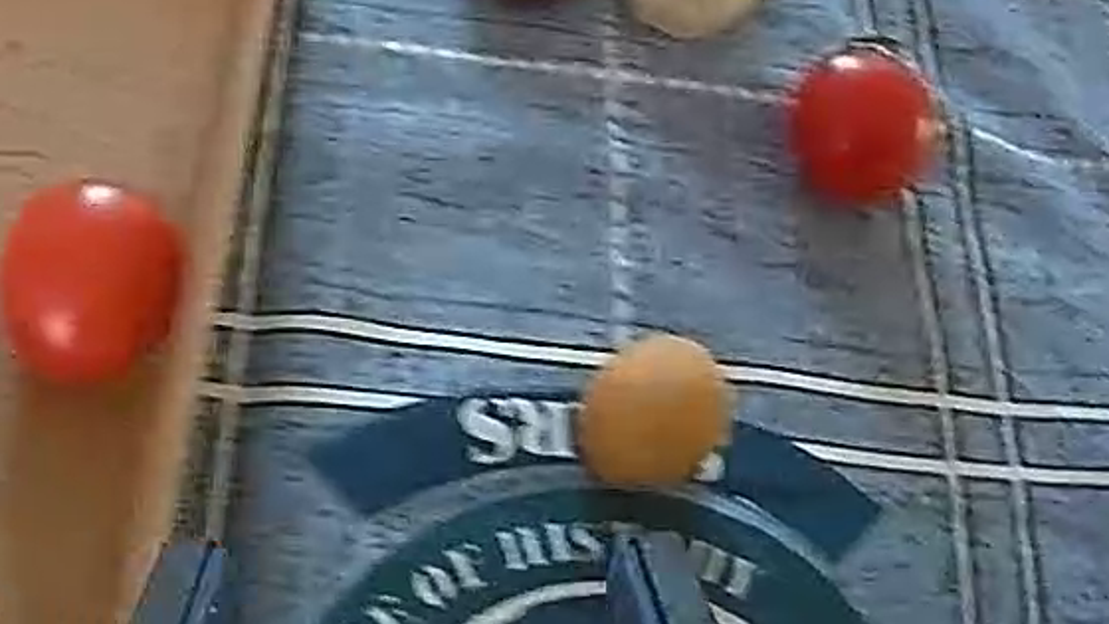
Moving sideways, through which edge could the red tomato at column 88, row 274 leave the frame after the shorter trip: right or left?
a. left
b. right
a. left
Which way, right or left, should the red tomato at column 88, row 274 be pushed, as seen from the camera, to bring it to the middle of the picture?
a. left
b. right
b. right
